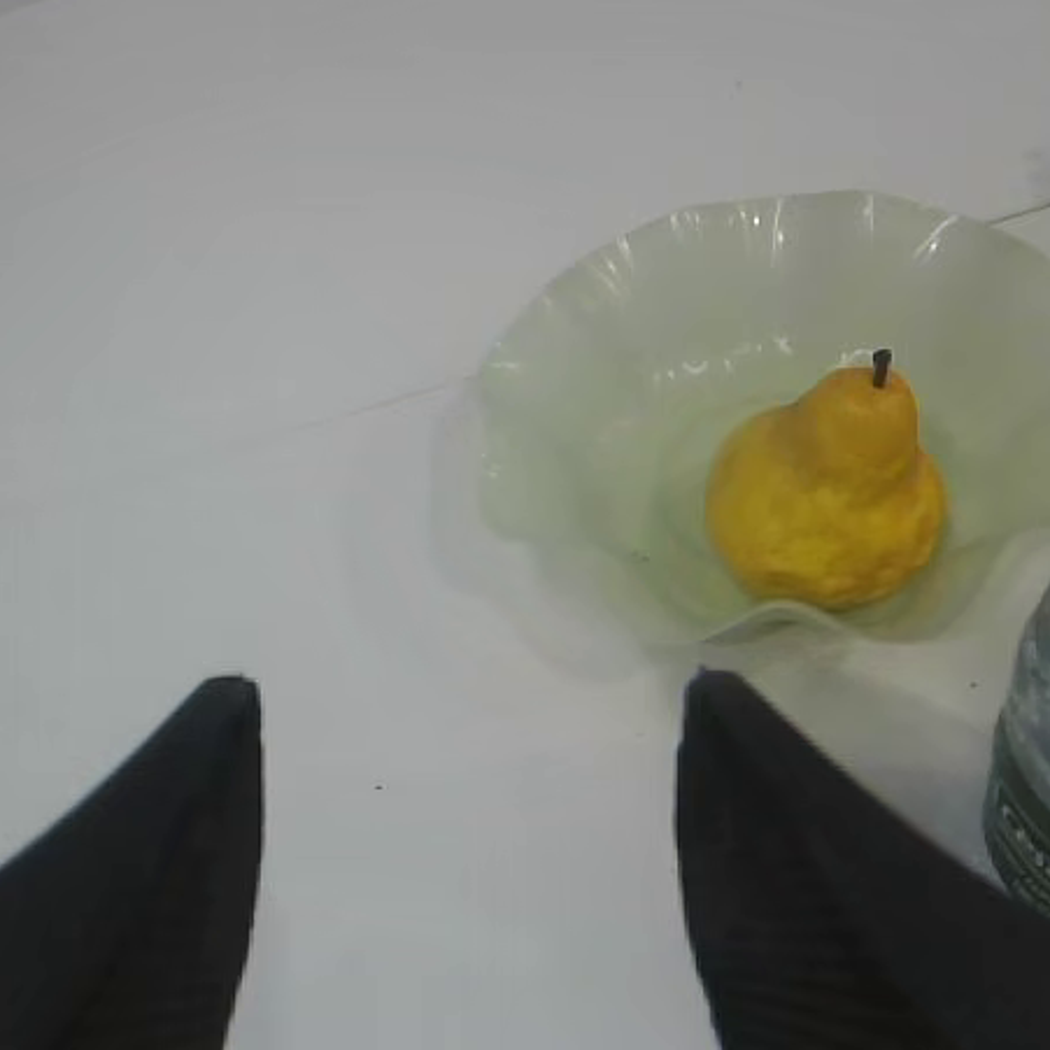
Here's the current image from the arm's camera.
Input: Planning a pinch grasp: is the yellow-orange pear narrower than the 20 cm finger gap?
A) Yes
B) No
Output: A
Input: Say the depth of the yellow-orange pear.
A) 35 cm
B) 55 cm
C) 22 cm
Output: A
